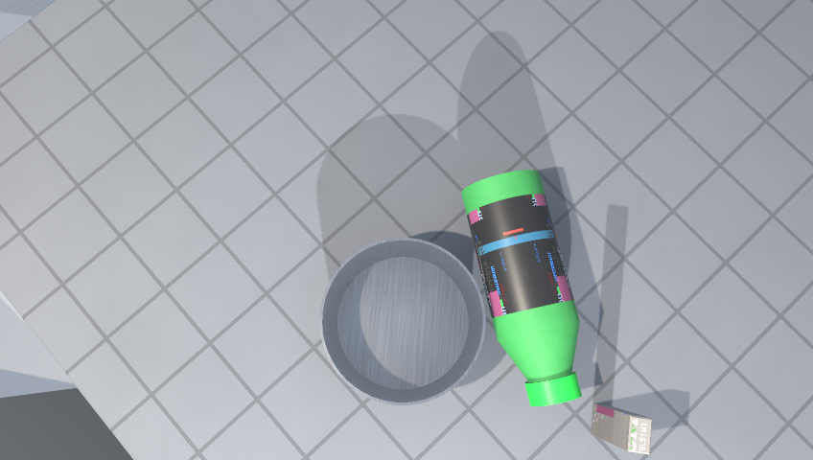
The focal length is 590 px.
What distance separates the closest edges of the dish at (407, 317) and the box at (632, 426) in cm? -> 8.1
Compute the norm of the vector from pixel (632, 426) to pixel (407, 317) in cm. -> 14.0
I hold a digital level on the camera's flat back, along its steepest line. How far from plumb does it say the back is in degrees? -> 79
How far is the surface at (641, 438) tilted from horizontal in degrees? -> 0
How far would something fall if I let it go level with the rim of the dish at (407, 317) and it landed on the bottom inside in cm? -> 3.6
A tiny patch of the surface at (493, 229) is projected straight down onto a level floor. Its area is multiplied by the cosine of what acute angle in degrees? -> 37
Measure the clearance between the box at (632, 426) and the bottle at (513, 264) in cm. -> 1.6
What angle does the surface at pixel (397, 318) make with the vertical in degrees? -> 90
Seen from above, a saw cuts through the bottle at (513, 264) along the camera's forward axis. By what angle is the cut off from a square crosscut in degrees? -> 78
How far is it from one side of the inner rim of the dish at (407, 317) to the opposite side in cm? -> 9.1
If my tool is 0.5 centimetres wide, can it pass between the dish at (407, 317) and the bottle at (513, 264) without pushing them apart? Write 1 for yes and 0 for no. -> 1
